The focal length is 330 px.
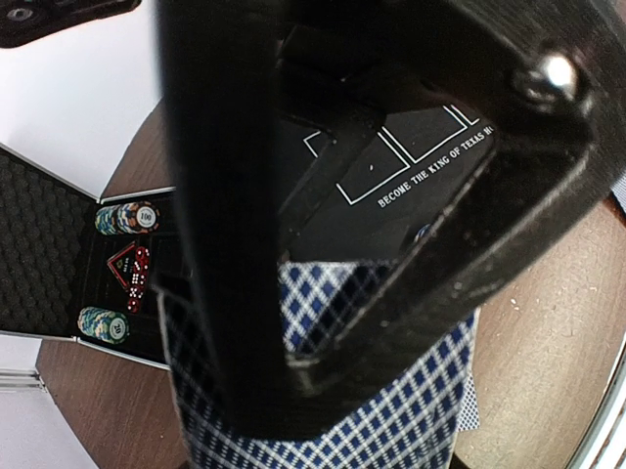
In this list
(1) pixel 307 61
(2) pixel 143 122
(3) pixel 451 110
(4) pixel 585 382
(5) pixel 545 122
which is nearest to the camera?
(5) pixel 545 122

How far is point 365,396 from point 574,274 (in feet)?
0.952

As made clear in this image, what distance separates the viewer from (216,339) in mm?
42

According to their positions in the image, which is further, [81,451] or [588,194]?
[81,451]

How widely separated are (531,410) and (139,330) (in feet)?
1.405

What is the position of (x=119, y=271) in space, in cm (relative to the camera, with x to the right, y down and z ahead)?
(-26.8, 3.6, 37.9)

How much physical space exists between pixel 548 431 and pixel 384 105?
0.962ft

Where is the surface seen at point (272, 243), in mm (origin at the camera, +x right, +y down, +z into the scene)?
(-5, 0, 35)

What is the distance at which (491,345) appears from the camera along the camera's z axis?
247mm

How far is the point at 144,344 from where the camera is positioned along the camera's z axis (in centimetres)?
33.4

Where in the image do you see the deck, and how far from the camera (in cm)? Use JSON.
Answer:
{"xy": [391, 410], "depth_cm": 5.8}

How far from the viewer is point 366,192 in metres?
0.314

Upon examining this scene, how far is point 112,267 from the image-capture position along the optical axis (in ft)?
1.262

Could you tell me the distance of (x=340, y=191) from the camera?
1.052 ft

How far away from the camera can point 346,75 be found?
10.2cm

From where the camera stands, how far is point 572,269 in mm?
240

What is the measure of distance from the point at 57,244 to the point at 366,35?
18.54 inches

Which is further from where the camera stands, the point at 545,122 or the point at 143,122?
the point at 143,122
